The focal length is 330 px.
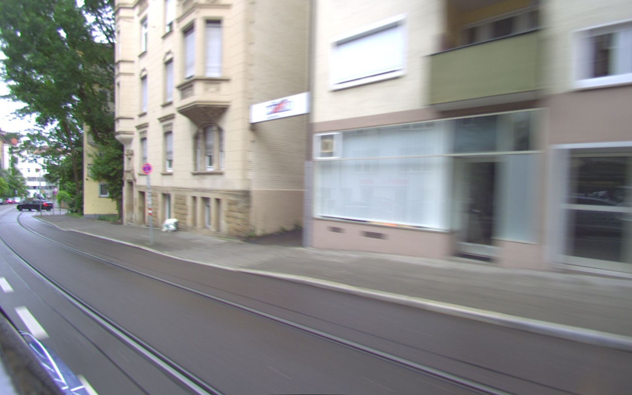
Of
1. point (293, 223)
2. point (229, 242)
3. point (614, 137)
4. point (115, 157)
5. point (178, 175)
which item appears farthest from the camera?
point (115, 157)

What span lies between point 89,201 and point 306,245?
29996mm

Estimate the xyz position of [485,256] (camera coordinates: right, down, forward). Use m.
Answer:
(3.90, 1.30, 7.34)

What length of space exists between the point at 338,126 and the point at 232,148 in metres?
5.23

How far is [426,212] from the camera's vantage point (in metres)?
7.86

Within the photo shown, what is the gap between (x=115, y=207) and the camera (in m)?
32.4

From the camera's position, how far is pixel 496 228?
11949 mm

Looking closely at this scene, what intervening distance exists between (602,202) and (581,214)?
381mm

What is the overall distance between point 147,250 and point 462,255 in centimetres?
972

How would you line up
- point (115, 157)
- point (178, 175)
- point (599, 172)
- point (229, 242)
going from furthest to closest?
point (115, 157) > point (178, 175) > point (229, 242) > point (599, 172)

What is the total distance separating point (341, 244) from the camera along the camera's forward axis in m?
9.18

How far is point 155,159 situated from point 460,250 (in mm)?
16702

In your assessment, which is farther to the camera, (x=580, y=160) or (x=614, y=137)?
(x=580, y=160)

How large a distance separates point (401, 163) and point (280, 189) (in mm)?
6545

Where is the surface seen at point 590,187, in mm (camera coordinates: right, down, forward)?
(4966, -146, 5836)

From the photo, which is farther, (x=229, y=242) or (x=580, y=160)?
(x=229, y=242)

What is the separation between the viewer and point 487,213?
10.7 meters

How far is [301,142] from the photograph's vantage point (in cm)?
1455

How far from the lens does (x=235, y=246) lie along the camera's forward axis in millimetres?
11475

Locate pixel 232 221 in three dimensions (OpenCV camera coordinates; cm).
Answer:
(-304, 95, 1268)

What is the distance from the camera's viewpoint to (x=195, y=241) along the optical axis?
1274 centimetres

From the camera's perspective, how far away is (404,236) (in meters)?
7.98
